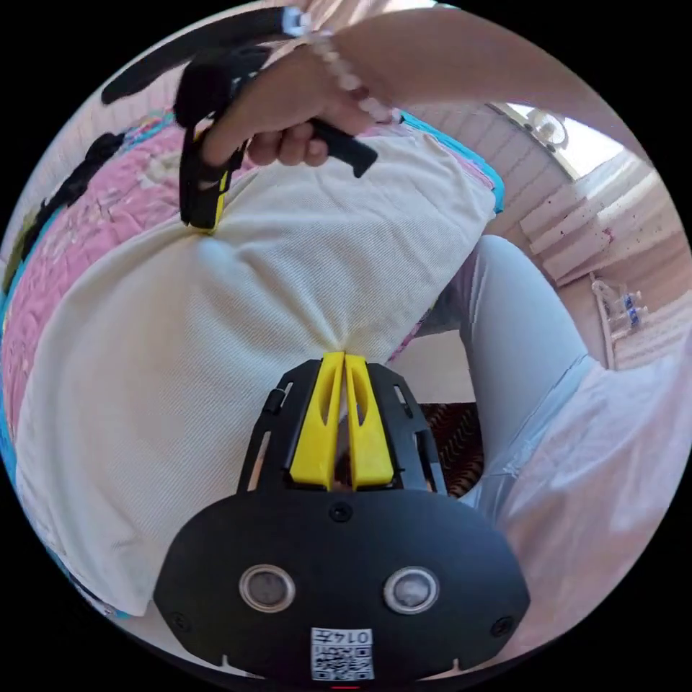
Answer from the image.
The spot at (520, 351) lies at roughly 20.0cm from the camera.
Out of the spot at (494, 342) and the spot at (205, 244), the one further from the camera is the spot at (494, 342).
Looking through the camera, the spot at (182, 243) is about 12.2cm away.
The spot at (510, 482) lies at roughly 14.2cm from the camera.
Measured in 3D, the distance from the spot at (494, 342) to the spot at (520, 351) is 4.1cm.
The estimated distance from the spot at (372, 280) to the spot at (182, 243) is 16.9cm.
For the spot at (275, 275) versus the spot at (372, 280), the deeper object is the spot at (372, 280).
Taking depth into account, the spot at (205, 244) and the spot at (510, 482) are 35.7cm apart.
